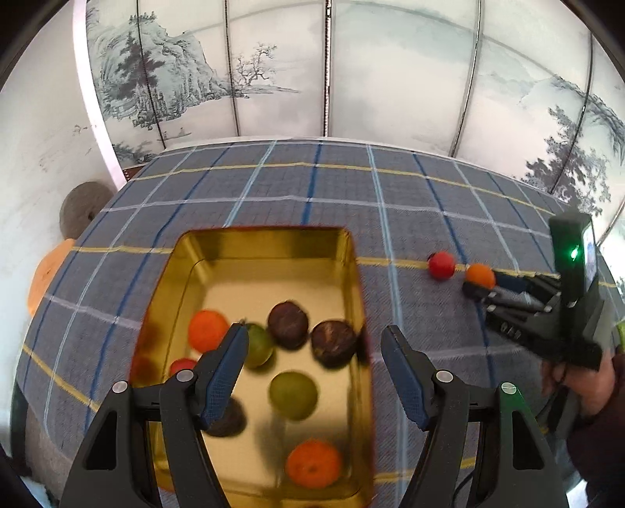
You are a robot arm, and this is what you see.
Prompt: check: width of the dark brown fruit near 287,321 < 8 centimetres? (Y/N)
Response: Y

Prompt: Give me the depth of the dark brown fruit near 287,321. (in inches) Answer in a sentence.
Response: From the lens, the dark brown fruit near 287,321 is about 7.5 inches away.

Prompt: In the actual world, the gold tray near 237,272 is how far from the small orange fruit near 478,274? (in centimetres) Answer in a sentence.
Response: The gold tray near 237,272 and the small orange fruit near 478,274 are 26.7 centimetres apart.

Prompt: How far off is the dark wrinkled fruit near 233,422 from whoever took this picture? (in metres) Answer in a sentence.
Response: The dark wrinkled fruit near 233,422 sits 0.142 metres from the camera.

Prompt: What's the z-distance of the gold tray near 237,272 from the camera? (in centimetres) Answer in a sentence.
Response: Looking through the camera, the gold tray near 237,272 is about 25.3 centimetres away.

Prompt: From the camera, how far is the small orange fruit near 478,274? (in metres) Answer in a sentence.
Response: The small orange fruit near 478,274 is at a depth of 0.219 metres.

